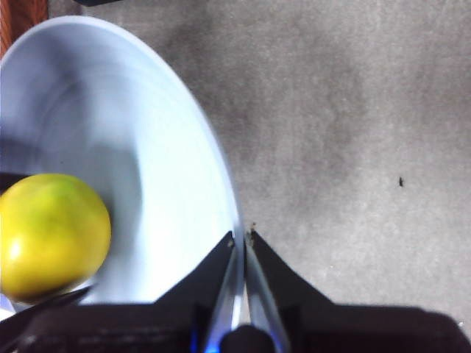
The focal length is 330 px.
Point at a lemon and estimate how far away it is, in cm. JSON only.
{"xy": [47, 232], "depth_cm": 15.4}
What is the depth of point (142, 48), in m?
0.139
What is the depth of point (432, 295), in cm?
19.3
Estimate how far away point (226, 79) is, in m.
0.241
